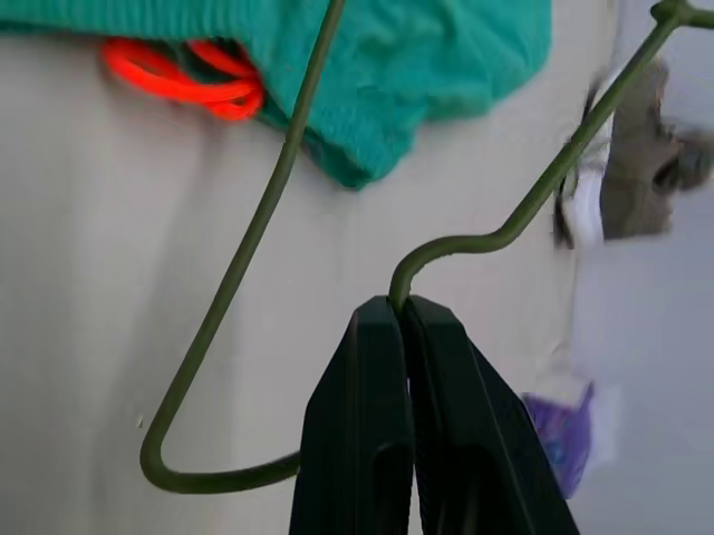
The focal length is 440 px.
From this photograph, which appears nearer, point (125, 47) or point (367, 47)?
point (125, 47)

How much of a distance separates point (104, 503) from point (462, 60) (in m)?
0.250

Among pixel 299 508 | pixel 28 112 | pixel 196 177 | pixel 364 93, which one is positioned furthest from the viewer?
pixel 364 93

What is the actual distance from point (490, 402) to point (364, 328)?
0.024 m

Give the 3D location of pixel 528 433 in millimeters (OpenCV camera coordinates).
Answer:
(26, 24, 64)

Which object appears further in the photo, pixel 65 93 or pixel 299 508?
pixel 65 93

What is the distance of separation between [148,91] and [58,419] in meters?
0.096

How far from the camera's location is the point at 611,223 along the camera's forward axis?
1.716ft

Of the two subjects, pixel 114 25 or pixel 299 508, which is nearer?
pixel 299 508

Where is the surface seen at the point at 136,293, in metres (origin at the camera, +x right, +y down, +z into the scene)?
(-0.067, 0.008, 0.137)

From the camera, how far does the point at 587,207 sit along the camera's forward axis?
1.689 feet

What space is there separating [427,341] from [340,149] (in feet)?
0.460

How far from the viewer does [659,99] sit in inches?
20.41

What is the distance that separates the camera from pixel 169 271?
5.70 inches

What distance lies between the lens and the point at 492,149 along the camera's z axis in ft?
1.173

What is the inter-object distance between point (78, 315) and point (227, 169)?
0.066 metres

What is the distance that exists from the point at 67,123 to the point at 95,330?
0.058 m

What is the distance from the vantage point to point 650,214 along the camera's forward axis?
50.7 centimetres

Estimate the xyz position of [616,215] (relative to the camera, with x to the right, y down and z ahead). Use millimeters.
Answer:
(310, -61, 514)

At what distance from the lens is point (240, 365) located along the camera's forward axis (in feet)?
0.567

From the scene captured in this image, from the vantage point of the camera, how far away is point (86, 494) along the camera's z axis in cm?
13.0

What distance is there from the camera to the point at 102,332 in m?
0.129

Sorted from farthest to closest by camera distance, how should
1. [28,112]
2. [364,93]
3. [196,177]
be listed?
[364,93]
[196,177]
[28,112]
